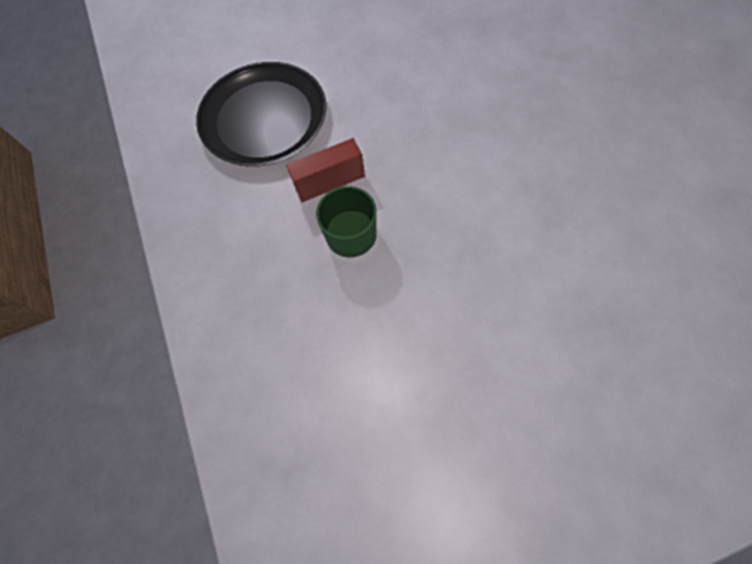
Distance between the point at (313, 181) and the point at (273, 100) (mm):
140
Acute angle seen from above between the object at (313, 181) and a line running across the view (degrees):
24
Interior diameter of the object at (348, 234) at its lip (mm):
50
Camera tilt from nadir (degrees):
22
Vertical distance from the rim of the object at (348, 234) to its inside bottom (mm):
39
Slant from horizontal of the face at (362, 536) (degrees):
0
